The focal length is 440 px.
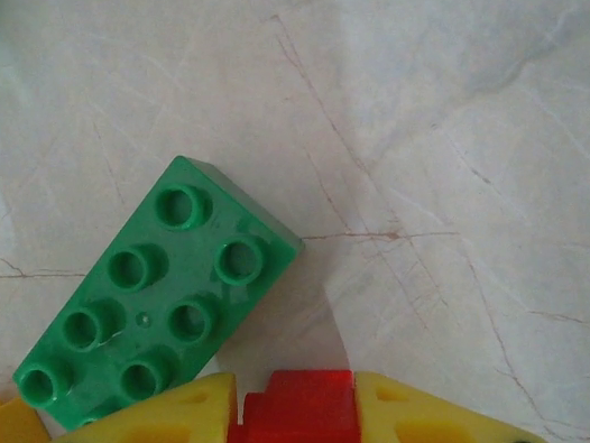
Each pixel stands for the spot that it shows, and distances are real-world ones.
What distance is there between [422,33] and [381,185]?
3.5 centimetres

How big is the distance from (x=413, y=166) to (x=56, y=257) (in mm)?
92

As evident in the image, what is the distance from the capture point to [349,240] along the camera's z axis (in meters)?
0.10

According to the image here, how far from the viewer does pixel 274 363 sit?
0.350ft

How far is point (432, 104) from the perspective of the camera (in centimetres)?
10.0

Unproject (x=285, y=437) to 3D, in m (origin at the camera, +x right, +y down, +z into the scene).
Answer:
(-0.002, 0.038, 0.076)

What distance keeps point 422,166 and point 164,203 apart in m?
0.06

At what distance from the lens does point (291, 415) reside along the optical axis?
0.270 ft

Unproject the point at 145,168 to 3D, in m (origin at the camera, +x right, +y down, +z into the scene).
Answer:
(-0.037, -0.013, 0.109)

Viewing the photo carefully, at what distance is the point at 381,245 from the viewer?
0.337 feet

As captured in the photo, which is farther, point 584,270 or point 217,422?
point 584,270

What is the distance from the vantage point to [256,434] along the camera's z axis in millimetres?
76

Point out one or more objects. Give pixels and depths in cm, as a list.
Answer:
- green lego (157, 297): 8.8 cm
- red lego (298, 426): 7.8 cm

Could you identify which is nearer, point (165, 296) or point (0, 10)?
point (165, 296)

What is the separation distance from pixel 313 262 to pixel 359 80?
44 millimetres

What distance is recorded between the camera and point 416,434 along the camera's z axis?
7.0 centimetres

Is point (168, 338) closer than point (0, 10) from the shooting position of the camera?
Yes

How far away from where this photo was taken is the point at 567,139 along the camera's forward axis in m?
0.10
